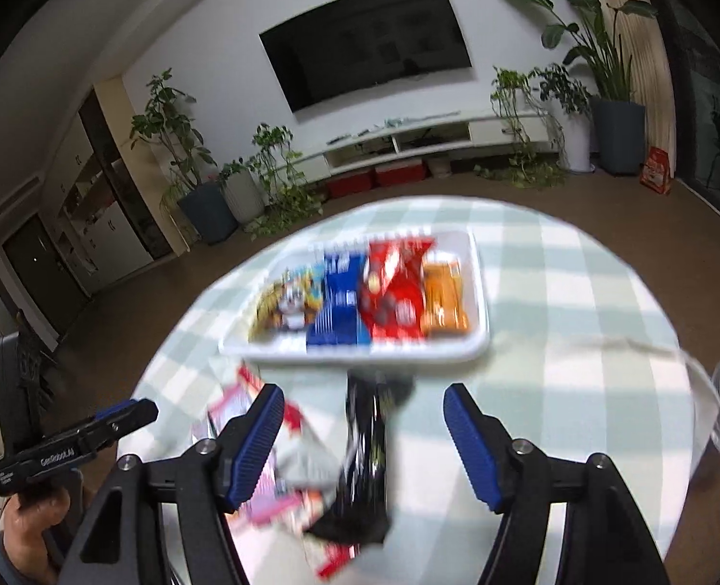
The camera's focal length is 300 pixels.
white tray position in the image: (478, 310)
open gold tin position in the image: Not in frame.
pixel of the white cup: Can't see any white cup.
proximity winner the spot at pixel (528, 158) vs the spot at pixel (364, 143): spot at pixel (528, 158)
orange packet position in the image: (442, 299)
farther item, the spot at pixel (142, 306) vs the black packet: spot at pixel (142, 306)
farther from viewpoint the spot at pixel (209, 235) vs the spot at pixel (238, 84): spot at pixel (209, 235)
